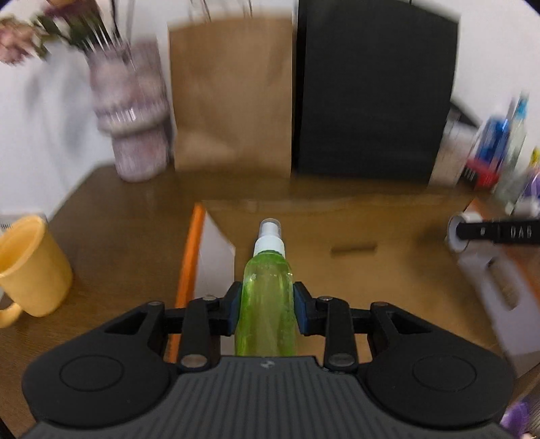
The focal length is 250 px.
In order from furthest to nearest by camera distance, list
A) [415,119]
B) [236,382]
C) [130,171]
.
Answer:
[130,171]
[415,119]
[236,382]

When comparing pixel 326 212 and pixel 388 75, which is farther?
pixel 388 75

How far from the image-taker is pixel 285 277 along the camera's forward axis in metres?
0.14

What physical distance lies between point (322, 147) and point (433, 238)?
21.2cm

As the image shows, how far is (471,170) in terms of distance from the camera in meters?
0.41

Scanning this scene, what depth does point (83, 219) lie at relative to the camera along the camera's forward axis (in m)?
0.32

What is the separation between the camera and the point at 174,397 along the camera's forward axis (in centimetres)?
4.4

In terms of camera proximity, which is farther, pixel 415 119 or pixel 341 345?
pixel 415 119

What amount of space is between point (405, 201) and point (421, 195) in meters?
0.18

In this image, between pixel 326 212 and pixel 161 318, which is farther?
pixel 326 212

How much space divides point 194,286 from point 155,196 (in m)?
0.25

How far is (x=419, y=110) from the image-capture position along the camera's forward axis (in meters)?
0.32

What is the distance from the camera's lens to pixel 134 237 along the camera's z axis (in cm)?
29.0

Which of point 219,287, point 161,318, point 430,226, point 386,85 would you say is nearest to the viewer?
point 161,318

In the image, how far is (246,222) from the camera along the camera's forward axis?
0.791 ft

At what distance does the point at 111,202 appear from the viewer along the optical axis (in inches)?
13.67

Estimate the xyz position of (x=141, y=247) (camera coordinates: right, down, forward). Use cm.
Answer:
(-15.4, 2.7, 27.6)

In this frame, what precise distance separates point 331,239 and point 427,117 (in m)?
0.27

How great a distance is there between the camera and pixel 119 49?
0.24 meters

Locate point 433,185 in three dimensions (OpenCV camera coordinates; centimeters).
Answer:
(31.5, -7.6, 40.3)

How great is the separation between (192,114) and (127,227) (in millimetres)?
212

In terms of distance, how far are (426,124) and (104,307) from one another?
1.667ft

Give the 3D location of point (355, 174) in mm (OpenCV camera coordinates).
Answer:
(143, -84, 392)
